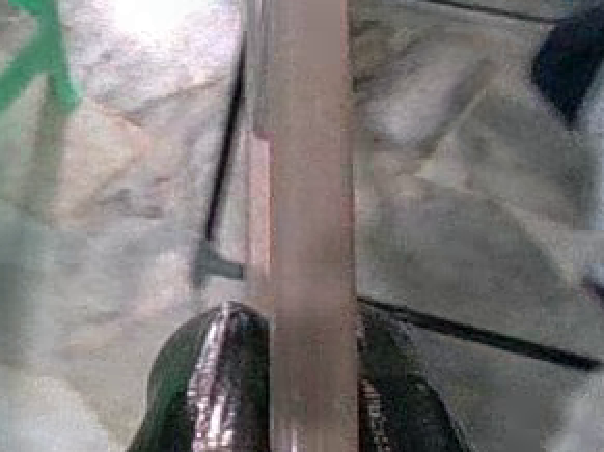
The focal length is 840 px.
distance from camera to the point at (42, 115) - 1040 mm
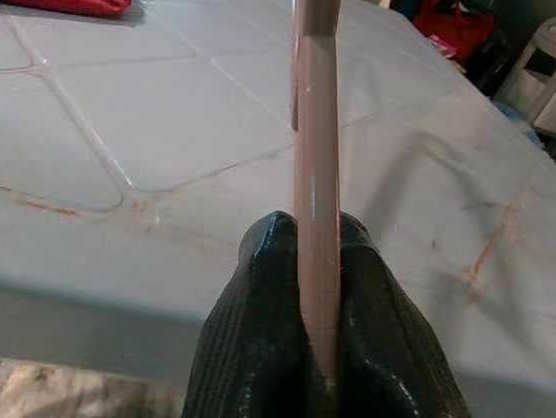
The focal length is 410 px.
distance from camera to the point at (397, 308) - 62 mm
